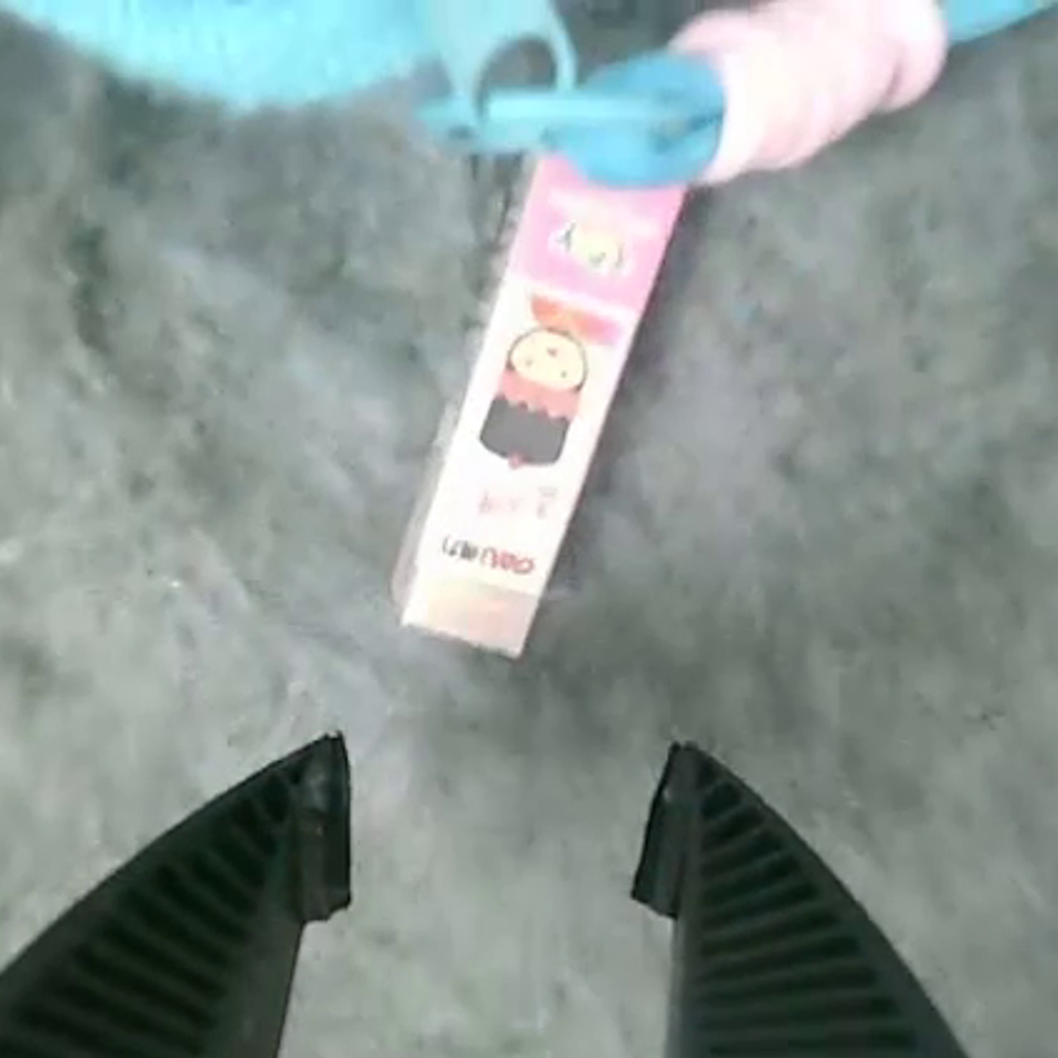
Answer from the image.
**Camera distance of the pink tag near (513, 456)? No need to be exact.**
Approximately 13 centimeters

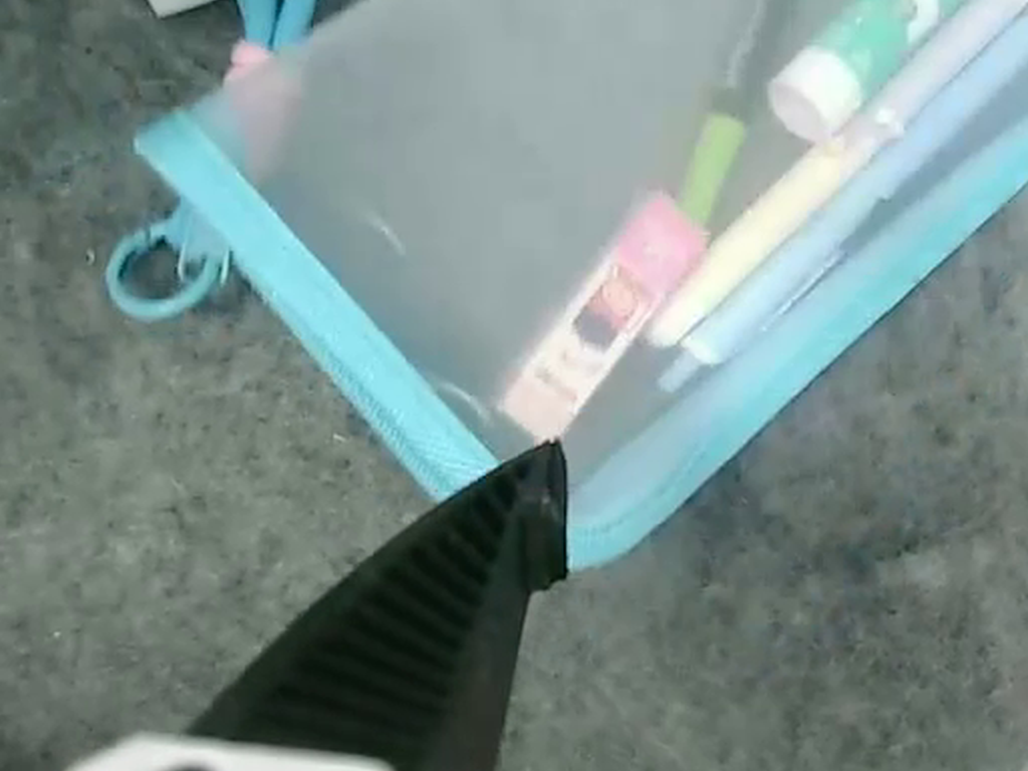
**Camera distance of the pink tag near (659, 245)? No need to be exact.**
Approximately 21 centimeters

